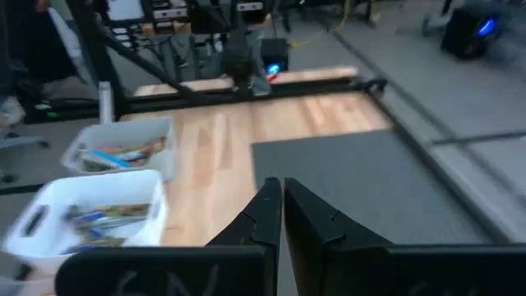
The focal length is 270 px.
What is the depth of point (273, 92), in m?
0.812
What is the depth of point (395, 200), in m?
0.488
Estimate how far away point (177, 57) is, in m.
1.798
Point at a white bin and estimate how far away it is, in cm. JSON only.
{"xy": [126, 132], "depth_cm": 59.9}
